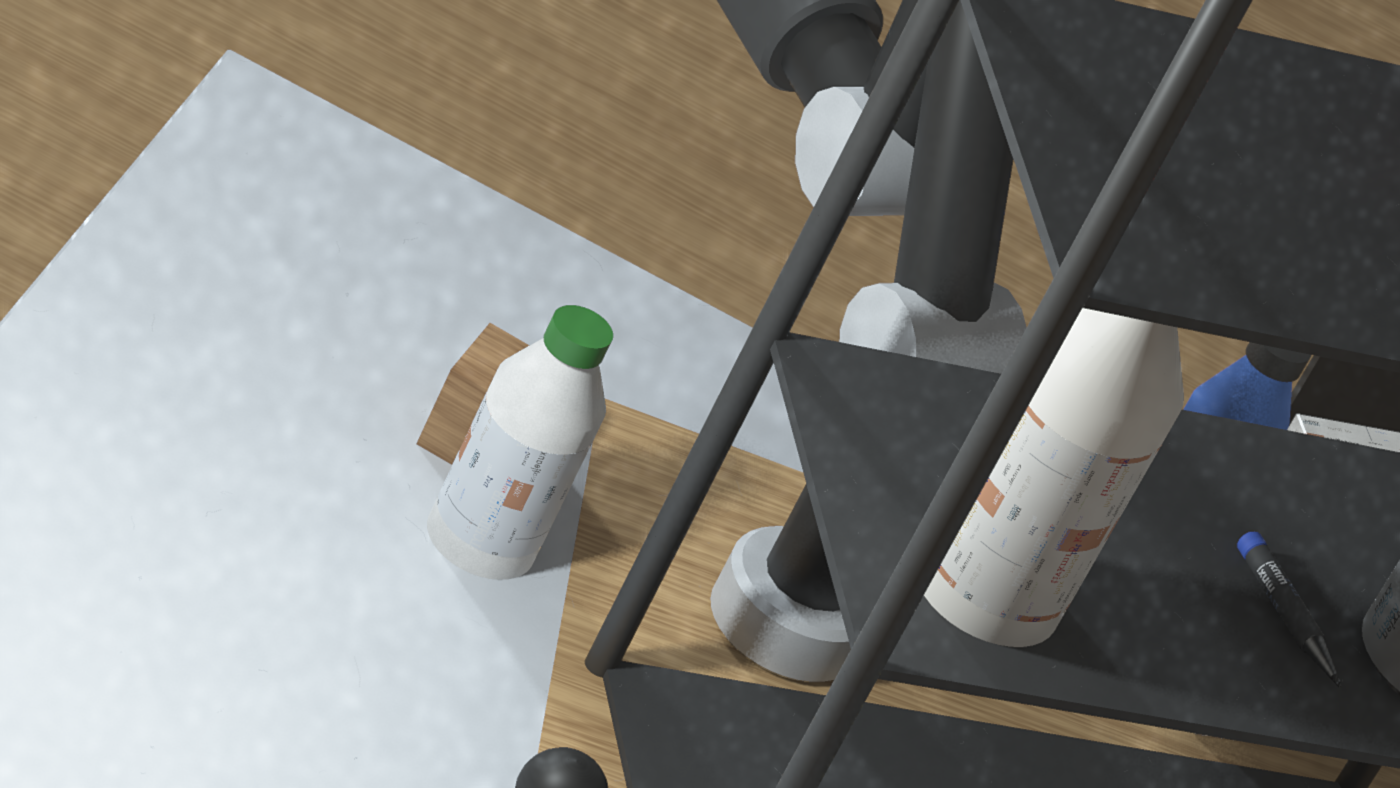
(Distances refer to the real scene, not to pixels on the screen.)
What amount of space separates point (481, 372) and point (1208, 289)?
20.46 inches

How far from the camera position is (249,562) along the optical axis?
2448mm

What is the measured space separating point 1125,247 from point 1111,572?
24.0 centimetres

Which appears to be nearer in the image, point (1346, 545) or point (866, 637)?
point (866, 637)

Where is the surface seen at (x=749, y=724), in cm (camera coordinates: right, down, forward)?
(2.3, 15.6, 248.7)

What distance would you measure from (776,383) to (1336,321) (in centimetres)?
61.2

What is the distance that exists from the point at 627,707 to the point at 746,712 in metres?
0.06

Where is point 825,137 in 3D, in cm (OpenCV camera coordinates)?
(5.9, -12.0, 247.5)

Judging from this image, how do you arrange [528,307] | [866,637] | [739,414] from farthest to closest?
[528,307] → [739,414] → [866,637]

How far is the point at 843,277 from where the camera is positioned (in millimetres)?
4449

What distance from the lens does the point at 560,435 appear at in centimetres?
245.3

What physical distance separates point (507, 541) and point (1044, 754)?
285 millimetres

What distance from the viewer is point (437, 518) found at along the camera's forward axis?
2506mm

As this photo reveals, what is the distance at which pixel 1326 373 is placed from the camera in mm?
3993

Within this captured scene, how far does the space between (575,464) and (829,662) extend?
0.533 feet

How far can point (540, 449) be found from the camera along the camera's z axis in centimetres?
245.7

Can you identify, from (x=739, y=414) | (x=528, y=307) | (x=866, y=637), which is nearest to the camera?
(x=866, y=637)

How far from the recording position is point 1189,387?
178.03 inches

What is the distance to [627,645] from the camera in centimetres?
247.2

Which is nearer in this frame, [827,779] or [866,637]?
[866,637]

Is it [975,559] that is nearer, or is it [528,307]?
[975,559]

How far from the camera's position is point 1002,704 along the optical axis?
258.2cm

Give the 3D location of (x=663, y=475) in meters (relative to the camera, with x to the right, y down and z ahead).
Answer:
(-0.018, 0.040, 2.618)
